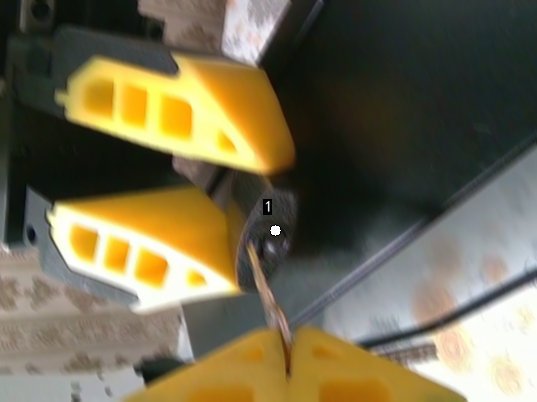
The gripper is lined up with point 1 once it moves 2mm left and 10mm up.
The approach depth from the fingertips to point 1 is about 31mm.
